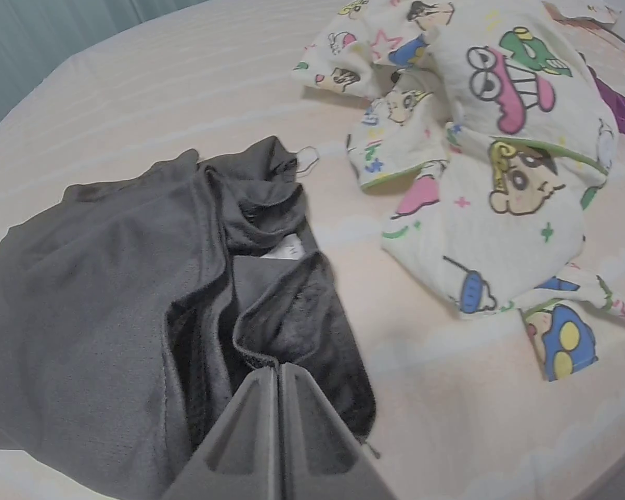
what is distance of the spot at pixel x=393, y=394 to the camera
Give it in centimeters. Tell me briefly.
=> 11.9cm, roughly.
From the camera, how far is the spot at pixel x=199, y=81 in centimeters? Answer in a sentence.
=> The camera is 30.1cm from the spot at pixel x=199, y=81.
How far is the spot at pixel x=334, y=387 from me, looking through this camera in centimeters? Tell me briefly.
=> Close to 11.3cm.
